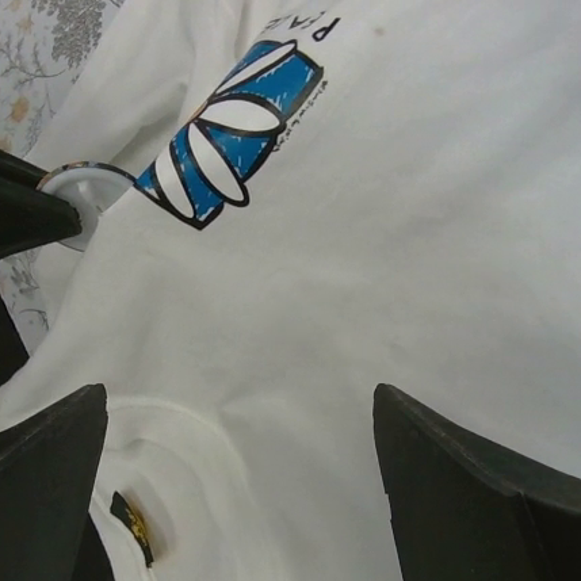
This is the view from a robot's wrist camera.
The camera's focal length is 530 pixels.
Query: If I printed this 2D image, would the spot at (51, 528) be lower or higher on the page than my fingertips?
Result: In the 2D image, the spot at (51, 528) appears lower than the fingertips.
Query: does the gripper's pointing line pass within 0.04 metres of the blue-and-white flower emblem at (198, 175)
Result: yes
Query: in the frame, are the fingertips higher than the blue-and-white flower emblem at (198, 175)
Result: No.
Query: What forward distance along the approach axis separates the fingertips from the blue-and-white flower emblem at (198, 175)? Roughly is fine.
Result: The blue-and-white flower emblem at (198, 175) is 8 centimetres ahead.
